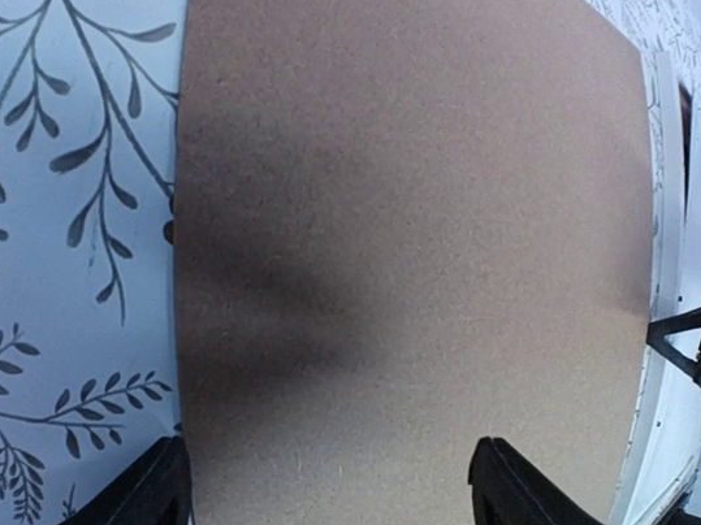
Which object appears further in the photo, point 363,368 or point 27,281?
point 363,368

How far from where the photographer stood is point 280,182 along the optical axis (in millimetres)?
107

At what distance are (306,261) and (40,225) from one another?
0.065 meters

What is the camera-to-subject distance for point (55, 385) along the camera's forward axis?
0.079 m

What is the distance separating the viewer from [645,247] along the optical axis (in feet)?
0.847

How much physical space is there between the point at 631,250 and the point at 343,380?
217 mm

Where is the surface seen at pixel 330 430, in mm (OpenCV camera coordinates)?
(-5, 48, 120)

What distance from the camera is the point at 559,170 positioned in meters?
0.181

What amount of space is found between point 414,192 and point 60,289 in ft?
0.327

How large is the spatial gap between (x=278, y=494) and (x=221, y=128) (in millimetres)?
99

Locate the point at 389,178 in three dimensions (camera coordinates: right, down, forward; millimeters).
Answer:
(11, -24, 126)

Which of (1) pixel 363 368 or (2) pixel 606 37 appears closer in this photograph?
(1) pixel 363 368

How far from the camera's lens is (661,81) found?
0.287 m

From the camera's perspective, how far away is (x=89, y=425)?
84 mm

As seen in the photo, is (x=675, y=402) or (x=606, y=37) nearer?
(x=606, y=37)

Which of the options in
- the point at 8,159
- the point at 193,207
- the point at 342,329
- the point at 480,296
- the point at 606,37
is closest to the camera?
the point at 8,159

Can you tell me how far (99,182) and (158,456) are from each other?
0.195 ft

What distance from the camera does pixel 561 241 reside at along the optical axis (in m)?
0.184

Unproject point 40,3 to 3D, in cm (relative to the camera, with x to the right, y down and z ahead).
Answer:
(-6.8, -5.7, 6.9)

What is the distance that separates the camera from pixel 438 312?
0.141 metres

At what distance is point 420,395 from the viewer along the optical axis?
0.139 meters

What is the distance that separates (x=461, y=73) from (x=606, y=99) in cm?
13.4

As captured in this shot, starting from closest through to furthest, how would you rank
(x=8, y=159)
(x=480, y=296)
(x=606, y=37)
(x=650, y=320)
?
(x=8, y=159) < (x=480, y=296) < (x=606, y=37) < (x=650, y=320)
